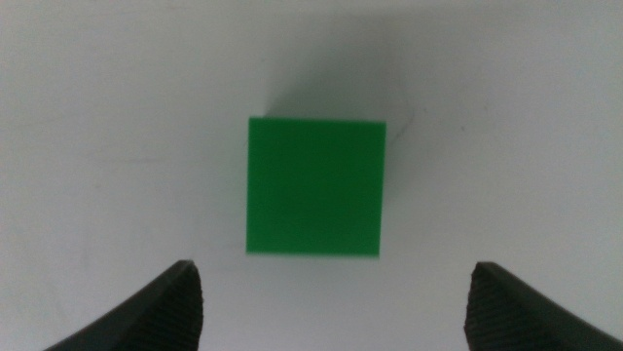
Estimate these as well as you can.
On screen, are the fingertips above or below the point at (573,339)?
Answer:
In the photo, the fingertips are above the point at (573,339).
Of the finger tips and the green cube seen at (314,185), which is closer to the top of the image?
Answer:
The green cube seen at (314,185) is closer to the top edge than the finger tips.
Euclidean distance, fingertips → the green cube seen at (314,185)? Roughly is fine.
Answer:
The gap is 2in.
